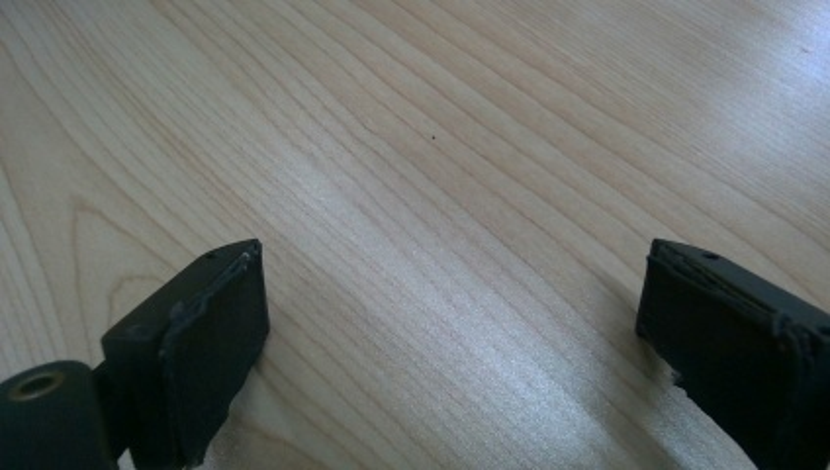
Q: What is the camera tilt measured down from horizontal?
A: 62 degrees
